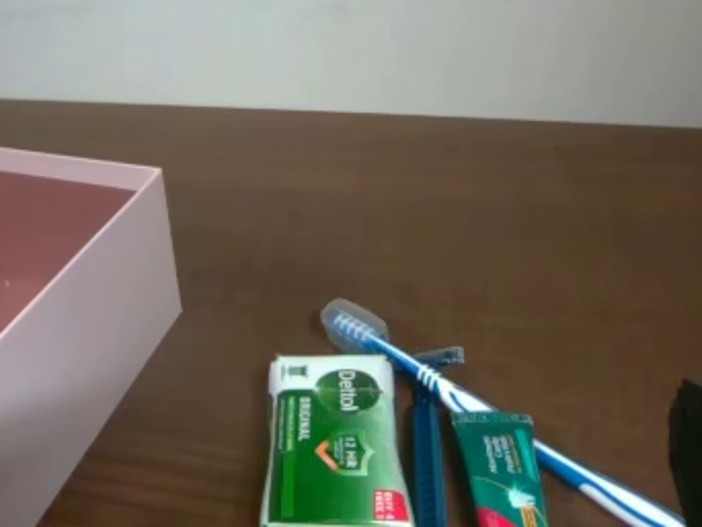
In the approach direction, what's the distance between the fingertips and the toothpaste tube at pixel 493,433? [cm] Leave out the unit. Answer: 14.0
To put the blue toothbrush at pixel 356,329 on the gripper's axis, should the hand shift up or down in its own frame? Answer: down
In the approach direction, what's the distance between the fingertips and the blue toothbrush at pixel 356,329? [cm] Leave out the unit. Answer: 20.2
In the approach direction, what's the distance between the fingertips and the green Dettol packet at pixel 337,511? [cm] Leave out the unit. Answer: 9.5
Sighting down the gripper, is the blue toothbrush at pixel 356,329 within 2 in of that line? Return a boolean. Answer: false
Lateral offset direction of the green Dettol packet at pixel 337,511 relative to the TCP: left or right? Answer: right
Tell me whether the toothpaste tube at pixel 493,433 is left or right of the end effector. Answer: right
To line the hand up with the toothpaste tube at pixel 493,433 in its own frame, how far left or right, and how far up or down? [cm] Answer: 8.0 to the right, 14.1 down
